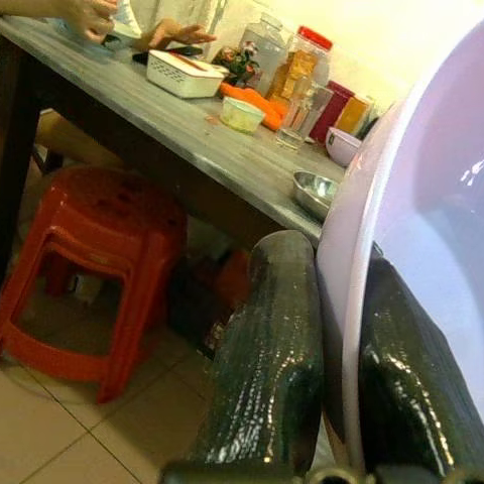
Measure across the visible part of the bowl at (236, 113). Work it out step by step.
Real size ≈ 7.9 cm
Edge pixels: (223, 108), (259, 123)
Size in the image = √((259 - 223)² + (123 - 108)²) = 39 px
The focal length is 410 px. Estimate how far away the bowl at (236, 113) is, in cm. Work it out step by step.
Distance = focal length × real size / size in the image = 410 × 7.9 / 39 = 83.1 cm
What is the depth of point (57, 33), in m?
0.833
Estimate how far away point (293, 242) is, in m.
0.084
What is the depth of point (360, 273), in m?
0.063
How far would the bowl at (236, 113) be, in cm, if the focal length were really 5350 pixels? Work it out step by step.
Distance = focal length × real size / size in the image = 5350 × 7.9 / 39 = 1083.7 cm
